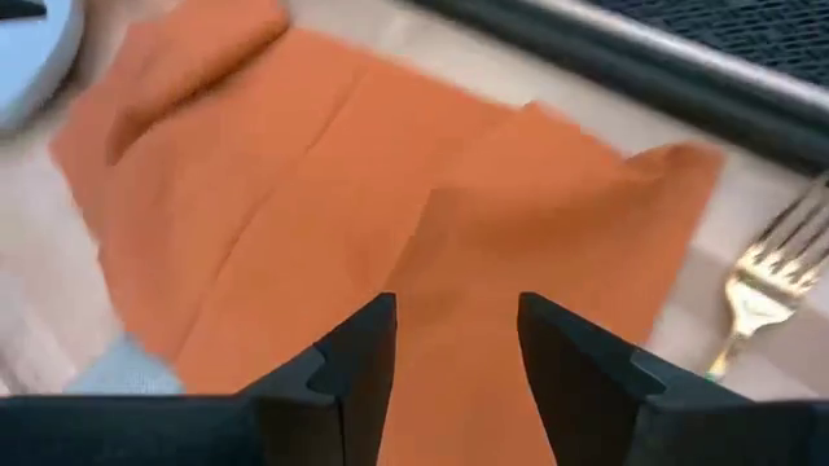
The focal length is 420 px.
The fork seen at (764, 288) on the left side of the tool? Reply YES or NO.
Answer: NO
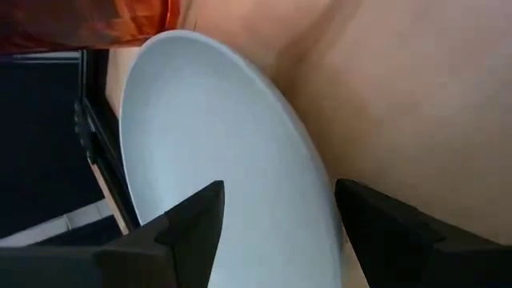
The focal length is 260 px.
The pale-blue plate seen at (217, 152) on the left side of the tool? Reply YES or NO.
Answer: YES
